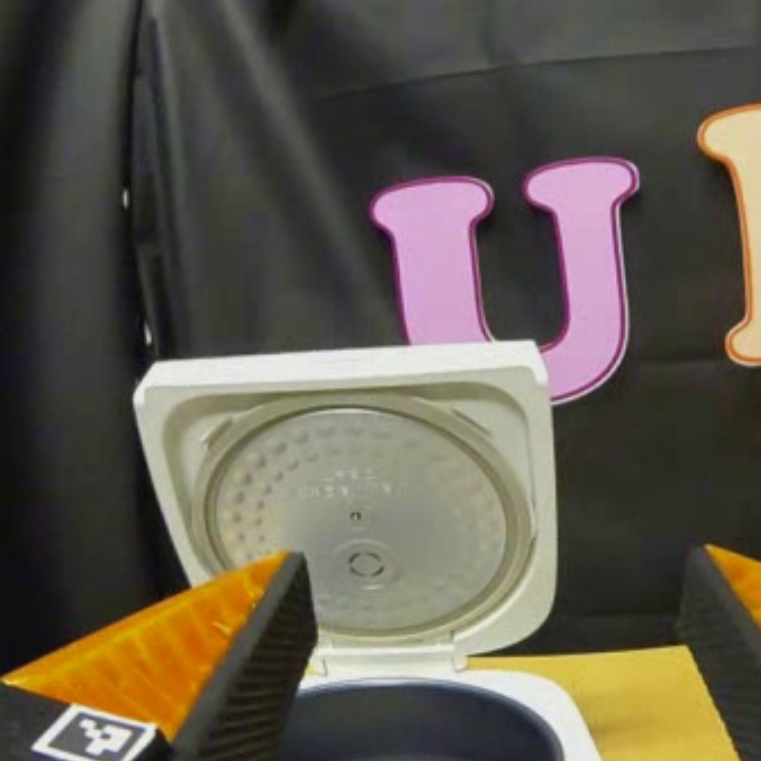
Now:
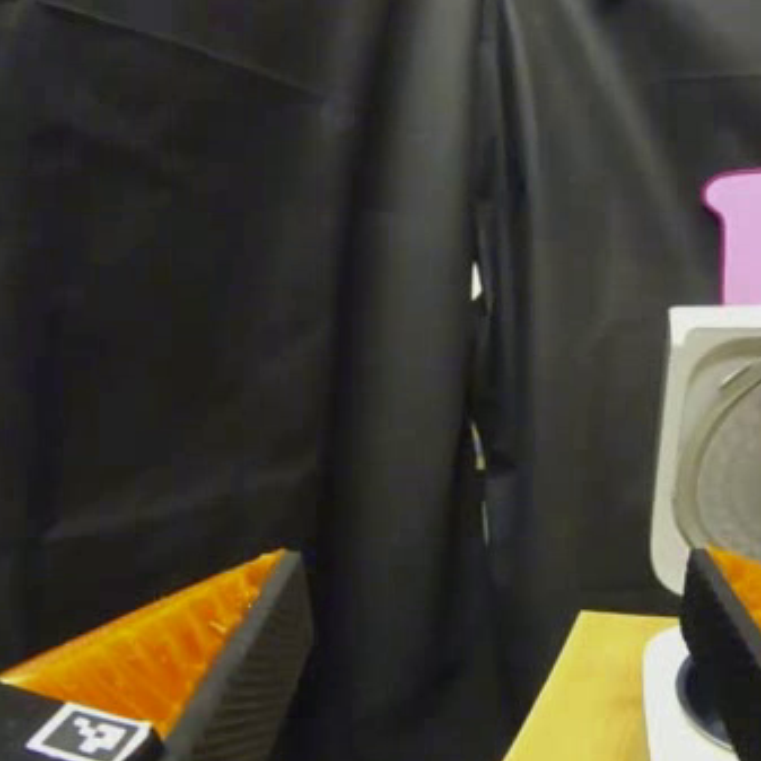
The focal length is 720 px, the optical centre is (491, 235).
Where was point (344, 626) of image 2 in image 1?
hidden
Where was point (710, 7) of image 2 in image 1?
[370, 12]
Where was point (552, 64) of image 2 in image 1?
[207, 93]
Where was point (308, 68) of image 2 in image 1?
out of view
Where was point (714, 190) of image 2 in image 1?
[382, 207]
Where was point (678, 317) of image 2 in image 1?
[149, 372]
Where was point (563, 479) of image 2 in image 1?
hidden
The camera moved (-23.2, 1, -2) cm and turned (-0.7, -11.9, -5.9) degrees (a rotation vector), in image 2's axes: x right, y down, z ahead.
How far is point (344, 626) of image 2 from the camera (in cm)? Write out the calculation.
In image 1: hidden, so can't triangulate
Estimated depth ≈ 66.3 cm
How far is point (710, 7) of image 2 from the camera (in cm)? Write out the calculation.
In image 1: (370, 12)
Lens distortion: too large to triangulate
Estimated depth ≈ 87.7 cm
